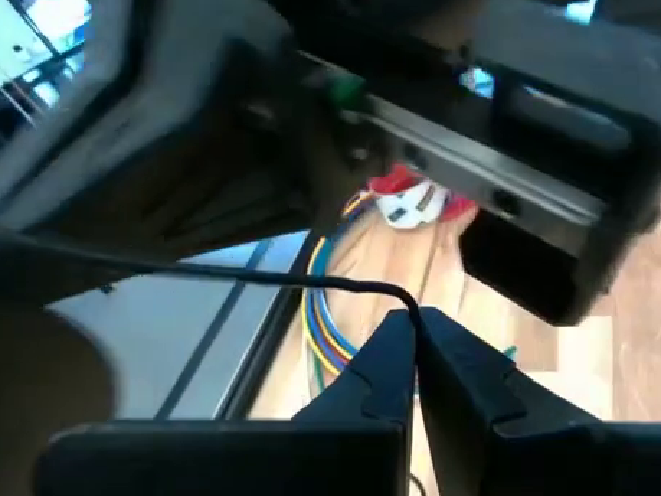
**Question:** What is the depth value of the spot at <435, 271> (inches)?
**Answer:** 18.5 inches

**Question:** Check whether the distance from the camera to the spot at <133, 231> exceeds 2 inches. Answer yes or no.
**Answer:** yes

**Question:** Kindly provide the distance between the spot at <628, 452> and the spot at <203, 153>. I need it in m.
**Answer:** 0.089 metres

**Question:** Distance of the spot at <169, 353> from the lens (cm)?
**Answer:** 197.4 centimetres

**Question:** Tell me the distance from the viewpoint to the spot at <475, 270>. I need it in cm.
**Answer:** 10.2 centimetres

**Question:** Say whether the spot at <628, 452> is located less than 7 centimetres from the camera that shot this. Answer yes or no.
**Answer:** yes

